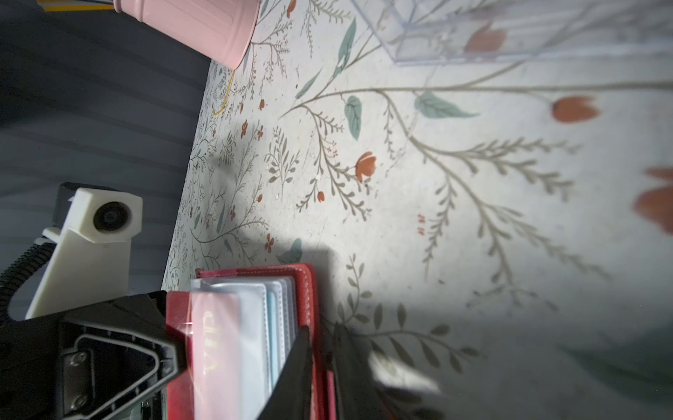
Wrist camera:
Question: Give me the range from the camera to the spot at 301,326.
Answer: The depth is 9.5 cm.

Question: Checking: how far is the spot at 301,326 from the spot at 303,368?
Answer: They're about 2.5 cm apart.

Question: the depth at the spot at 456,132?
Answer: I'd estimate 7.3 cm.

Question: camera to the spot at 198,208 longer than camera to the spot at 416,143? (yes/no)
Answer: yes

